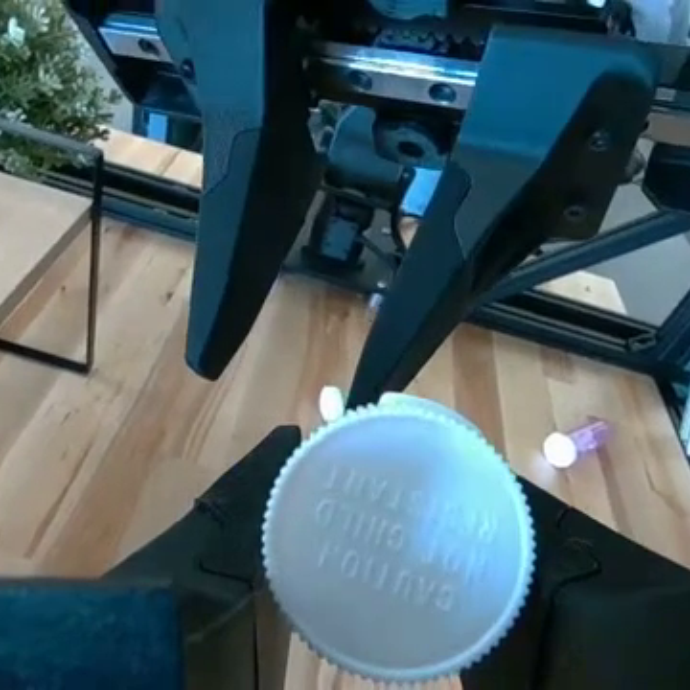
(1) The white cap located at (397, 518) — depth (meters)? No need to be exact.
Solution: 0.06 metres.
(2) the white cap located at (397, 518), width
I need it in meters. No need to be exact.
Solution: 0.03 metres.
